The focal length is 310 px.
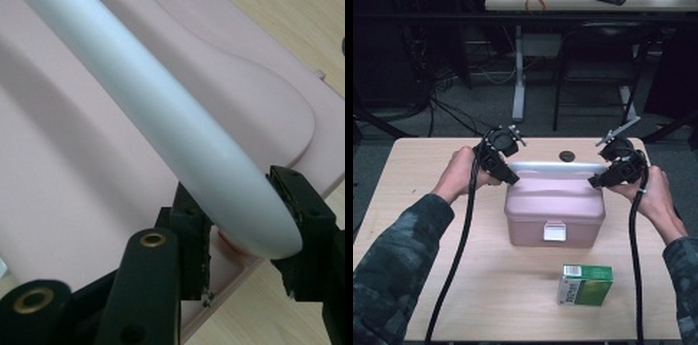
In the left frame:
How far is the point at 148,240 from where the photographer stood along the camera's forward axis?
7.2 centimetres

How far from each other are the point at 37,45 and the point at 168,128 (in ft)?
0.391

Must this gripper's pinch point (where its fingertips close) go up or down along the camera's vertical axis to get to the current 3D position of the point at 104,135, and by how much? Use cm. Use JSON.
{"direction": "up", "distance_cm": 2.1}

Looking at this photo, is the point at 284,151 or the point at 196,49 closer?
the point at 284,151

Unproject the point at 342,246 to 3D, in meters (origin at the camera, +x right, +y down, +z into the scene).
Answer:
(0.037, 0.016, 0.064)

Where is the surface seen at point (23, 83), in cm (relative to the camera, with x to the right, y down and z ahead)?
(-6.3, -3.8, 14.3)

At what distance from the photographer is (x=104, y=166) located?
0.121 meters

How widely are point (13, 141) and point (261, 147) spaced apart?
0.097 meters

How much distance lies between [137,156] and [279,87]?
0.069 meters

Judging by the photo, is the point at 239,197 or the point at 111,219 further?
the point at 111,219

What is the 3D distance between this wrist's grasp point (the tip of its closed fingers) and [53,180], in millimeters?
67

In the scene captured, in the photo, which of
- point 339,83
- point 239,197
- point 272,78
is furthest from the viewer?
point 339,83

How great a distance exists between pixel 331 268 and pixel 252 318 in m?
0.202

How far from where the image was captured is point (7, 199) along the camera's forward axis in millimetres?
118

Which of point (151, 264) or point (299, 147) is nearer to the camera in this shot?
point (151, 264)

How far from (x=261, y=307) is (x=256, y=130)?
18.0cm

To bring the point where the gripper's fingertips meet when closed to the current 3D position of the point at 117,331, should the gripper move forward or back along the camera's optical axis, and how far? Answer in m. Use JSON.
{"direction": "back", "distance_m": 0.062}

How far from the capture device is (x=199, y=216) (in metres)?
0.073

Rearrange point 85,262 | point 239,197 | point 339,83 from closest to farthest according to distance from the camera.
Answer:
point 239,197 < point 85,262 < point 339,83

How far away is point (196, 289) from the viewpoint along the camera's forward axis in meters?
0.075

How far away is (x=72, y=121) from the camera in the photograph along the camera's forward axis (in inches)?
5.21

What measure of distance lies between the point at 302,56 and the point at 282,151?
0.229 metres

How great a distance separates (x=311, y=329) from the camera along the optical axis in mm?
237

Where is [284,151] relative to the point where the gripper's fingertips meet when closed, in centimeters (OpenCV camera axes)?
(2.1, -1.5, 0.9)

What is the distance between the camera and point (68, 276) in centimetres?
10.2

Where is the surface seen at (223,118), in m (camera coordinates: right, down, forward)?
(0.022, -0.023, 0.131)

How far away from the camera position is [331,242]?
0.070 m
